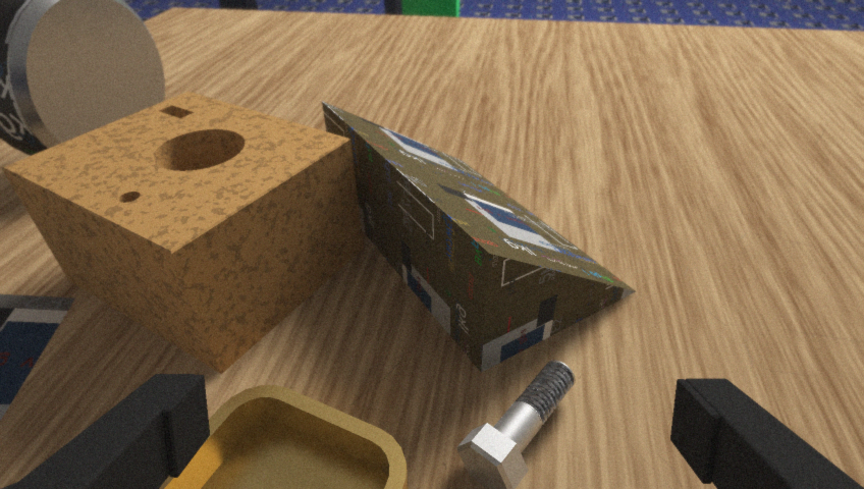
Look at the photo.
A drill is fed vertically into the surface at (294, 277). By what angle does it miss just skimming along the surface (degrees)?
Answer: 0 degrees
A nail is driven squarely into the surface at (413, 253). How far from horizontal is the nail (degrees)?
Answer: 0 degrees
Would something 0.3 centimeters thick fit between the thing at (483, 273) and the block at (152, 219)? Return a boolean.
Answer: True
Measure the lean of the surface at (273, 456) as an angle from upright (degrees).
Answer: 90 degrees
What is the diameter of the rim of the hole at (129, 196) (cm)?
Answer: 0.6 centimeters
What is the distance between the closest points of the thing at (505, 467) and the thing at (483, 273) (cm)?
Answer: 1.3 centimeters
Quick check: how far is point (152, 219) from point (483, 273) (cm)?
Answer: 9.5 centimeters
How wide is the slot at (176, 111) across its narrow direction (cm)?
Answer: 0.6 centimeters
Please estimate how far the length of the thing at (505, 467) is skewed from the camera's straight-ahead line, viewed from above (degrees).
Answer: 41 degrees
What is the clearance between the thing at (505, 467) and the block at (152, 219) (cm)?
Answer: 7.9 centimeters
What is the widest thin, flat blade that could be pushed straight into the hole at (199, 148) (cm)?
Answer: 3.0 centimeters
